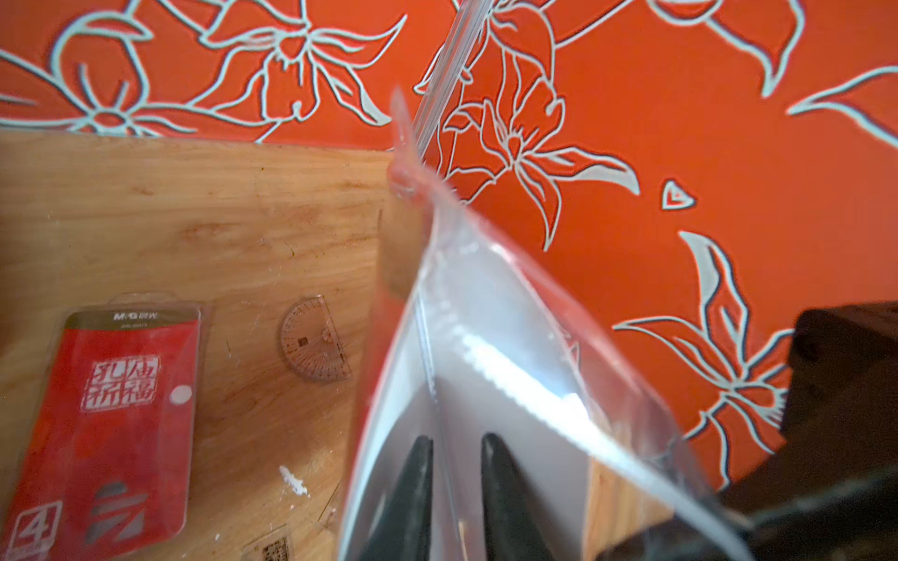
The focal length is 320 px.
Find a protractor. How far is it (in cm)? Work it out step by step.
Pixel: (313, 353)
Edge pixels: (294, 303), (323, 381)
Size in pixels = sqrt((323 - 294)**2 + (381 - 303)**2) = 83 px
True size ~ 8.5 cm
Distance = focal length * true size / size in pixels = 320 * 8.5 / 83 = 32.8 cm
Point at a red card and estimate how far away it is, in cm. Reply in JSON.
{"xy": [101, 492], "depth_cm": 19.6}
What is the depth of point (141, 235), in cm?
30.4
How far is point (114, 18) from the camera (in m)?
0.314
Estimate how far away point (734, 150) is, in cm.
37.4
